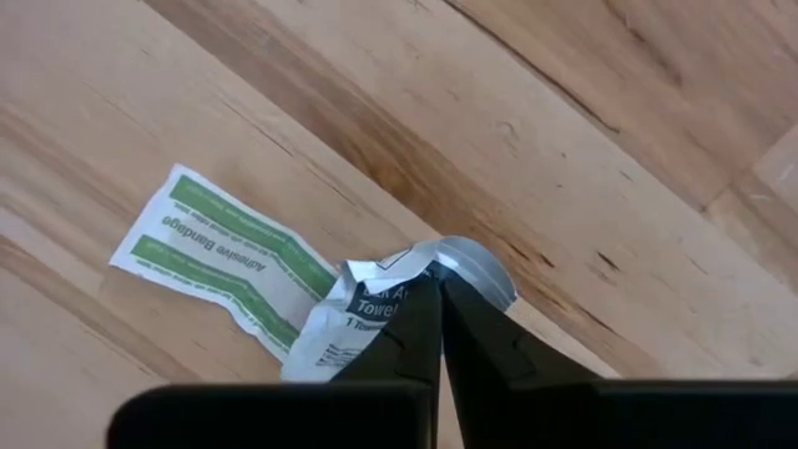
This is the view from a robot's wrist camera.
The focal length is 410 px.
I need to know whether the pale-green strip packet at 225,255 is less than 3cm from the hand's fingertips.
No.
